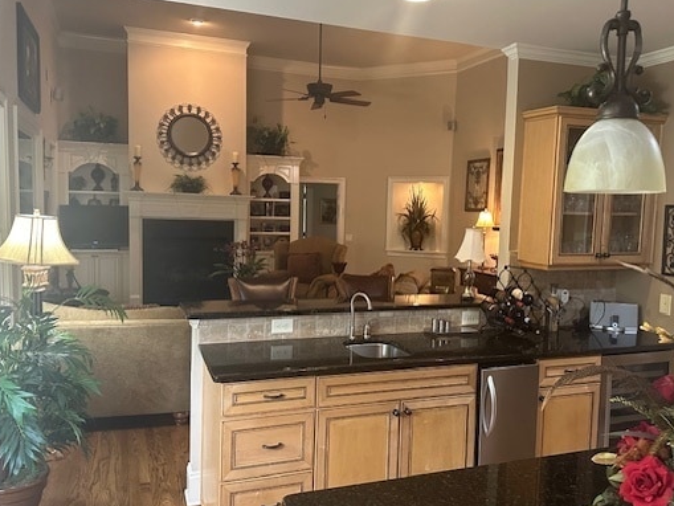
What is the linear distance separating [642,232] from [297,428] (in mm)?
2574

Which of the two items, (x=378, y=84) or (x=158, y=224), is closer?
(x=158, y=224)

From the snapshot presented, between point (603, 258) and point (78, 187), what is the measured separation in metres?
6.94

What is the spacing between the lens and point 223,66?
8.21 m

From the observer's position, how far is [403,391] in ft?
9.80

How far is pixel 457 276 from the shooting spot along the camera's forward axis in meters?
7.73

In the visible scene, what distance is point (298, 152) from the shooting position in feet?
31.0

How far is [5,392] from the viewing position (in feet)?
8.23

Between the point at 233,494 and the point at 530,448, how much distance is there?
158 cm

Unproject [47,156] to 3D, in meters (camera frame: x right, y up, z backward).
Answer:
(-3.44, 1.14, -7.17)

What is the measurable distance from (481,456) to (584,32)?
244cm

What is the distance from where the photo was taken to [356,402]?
114 inches

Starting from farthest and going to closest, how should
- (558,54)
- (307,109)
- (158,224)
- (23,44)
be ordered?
1. (307,109)
2. (158,224)
3. (23,44)
4. (558,54)

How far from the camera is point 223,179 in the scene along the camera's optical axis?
27.1 feet

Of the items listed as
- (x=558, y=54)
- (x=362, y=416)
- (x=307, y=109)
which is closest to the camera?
(x=362, y=416)

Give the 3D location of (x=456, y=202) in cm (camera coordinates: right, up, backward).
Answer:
(176, 75, -888)

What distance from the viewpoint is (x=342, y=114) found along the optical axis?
9.68 metres

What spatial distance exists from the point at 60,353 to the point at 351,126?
745cm

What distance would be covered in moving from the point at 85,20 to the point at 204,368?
6.05 meters

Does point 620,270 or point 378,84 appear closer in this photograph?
point 620,270

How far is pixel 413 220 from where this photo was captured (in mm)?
9282

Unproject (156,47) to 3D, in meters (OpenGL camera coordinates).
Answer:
(-2.35, 2.69, -7.89)

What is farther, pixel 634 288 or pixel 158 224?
pixel 158 224
